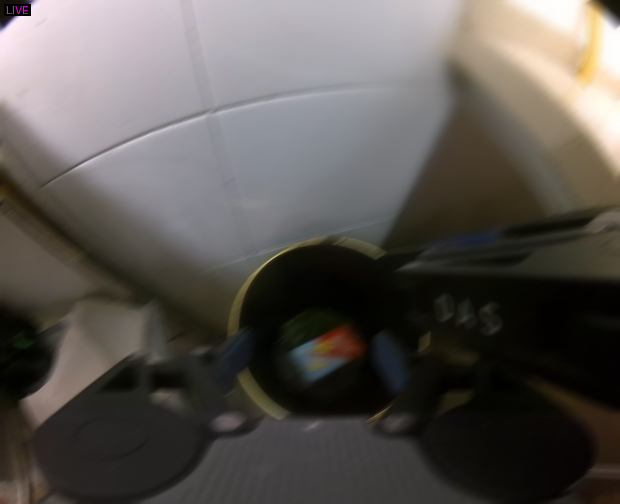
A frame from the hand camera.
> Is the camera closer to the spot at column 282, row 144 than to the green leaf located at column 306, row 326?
Yes.
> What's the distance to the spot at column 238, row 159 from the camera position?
It's 9.6 inches away.
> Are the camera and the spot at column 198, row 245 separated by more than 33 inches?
No.
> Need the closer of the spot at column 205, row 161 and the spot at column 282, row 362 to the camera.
The spot at column 205, row 161 is the nearer one.
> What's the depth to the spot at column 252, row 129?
Close to 8.6 inches.
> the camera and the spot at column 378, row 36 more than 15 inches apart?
No.
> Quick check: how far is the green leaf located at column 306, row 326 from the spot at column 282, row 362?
They're about 3.1 inches apart.
